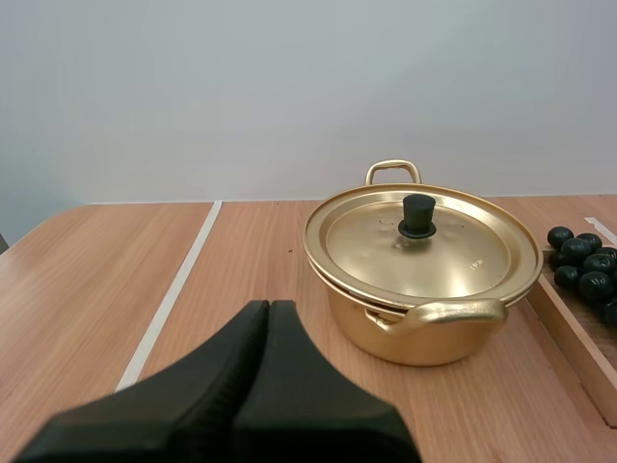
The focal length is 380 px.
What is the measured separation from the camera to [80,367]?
276 mm

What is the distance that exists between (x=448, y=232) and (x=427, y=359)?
92mm

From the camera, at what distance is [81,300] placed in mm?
342

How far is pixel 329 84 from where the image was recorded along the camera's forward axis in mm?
422

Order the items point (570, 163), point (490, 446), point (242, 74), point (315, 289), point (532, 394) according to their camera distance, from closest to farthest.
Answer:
point (490, 446) < point (532, 394) < point (315, 289) < point (242, 74) < point (570, 163)

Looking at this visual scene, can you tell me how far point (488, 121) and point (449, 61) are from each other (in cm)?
8.6

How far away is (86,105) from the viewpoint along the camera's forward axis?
17.28 inches

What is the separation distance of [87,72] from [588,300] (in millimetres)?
537

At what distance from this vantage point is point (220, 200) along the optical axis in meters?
0.51

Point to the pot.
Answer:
(424, 333)

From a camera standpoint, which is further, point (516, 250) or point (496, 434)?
point (516, 250)

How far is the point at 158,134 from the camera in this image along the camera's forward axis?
45.7cm

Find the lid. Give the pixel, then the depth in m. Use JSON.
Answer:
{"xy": [386, 246], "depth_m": 0.268}

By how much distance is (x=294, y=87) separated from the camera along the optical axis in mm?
424

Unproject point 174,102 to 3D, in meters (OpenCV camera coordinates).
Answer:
(-0.164, -0.149, 0.436)

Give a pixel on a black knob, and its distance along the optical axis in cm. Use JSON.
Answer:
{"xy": [416, 215], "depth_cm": 26.5}

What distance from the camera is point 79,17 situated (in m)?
0.39

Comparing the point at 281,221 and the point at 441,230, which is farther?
the point at 281,221

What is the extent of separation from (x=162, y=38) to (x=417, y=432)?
0.43 metres

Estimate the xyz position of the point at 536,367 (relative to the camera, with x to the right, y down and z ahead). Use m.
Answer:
(0.156, 0.097, 0.263)
